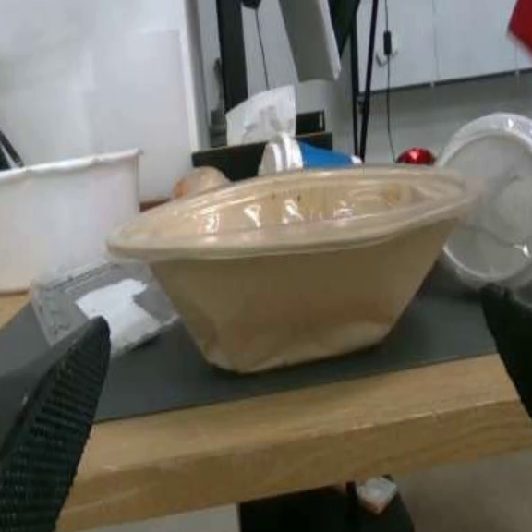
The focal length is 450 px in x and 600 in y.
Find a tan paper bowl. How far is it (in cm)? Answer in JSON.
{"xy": [290, 268], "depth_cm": 19.2}
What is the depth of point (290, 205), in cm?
29.5
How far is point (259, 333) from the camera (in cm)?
21.5
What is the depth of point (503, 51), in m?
2.47
